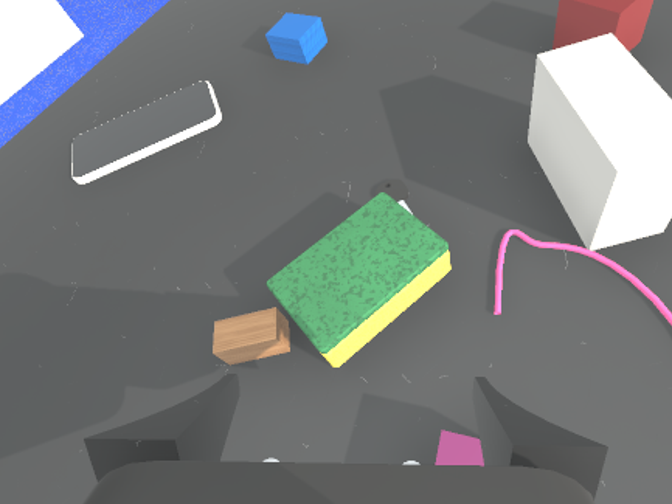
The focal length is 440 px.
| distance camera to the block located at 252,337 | 265 mm |
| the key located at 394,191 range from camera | 321 mm |
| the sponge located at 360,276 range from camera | 258 mm |
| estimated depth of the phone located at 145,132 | 439 mm |
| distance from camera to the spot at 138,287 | 344 mm |
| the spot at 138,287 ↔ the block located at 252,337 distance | 127 mm |
